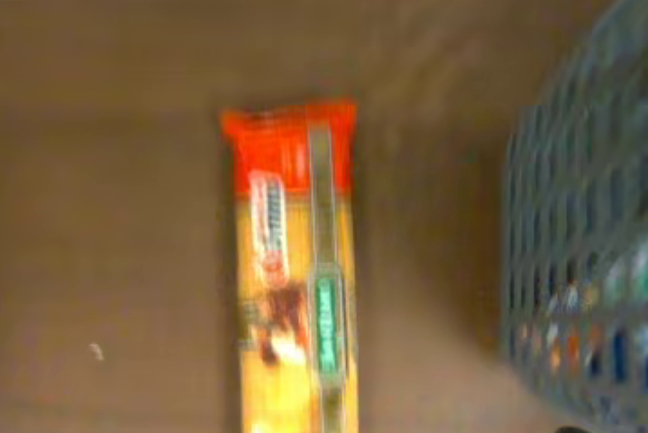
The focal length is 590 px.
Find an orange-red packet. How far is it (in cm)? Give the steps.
Position in the image: (290, 142)
Edges: (243, 329), (353, 322)
Span in pixels = sqrt((353 - 243)^2 + (329 - 322)^2) = 110 px
Real span ≈ 7.8 cm
Depth = focal length * real span / span in pixels = 590 * 7.8 / 110 = 41.8 cm
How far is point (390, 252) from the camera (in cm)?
45.1
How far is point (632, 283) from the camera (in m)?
0.233
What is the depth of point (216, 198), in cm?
45.9
